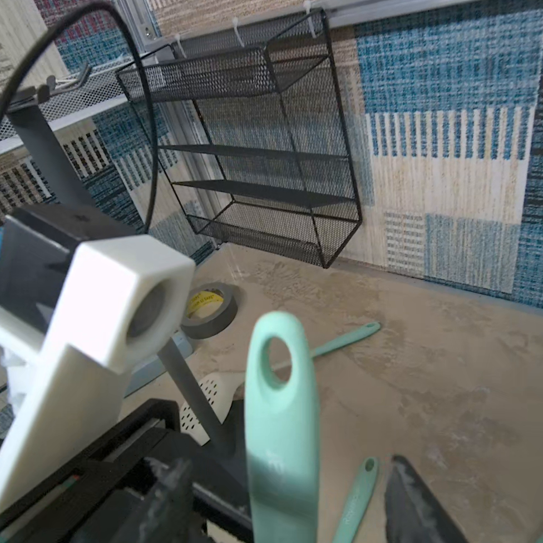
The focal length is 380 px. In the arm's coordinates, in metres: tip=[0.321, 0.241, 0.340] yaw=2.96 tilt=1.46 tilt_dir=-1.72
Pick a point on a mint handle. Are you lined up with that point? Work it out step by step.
Mint handle: at (280, 402)
Going straight down, the gripper lands at: (314, 537)
Error right in the picture ≈ -0.001 m
Error up in the picture ≈ 0.017 m
Picture right, in the arm's axes = (cos(yaw), sin(yaw)) = (cos(2.96), sin(2.96)) = (-0.984, 0.181)
Picture up, in the arm's axes = (-sin(yaw), cos(yaw)) = (-0.181, -0.984)
Move = error right * picture right + error up * picture up = -0.001 * (-0.984, 0.181) + 0.017 * (-0.181, -0.984) = (-0.002, -0.017) m
Goal = tip + move = (0.321, 0.241) + (-0.002, -0.017) = (0.319, 0.224) m
Distance to move = sqrt((-0.002)^2 + (-0.017)^2) = 0.017 m
Lined up (within 0.02 m)? 0.017 < 0.02, so yes
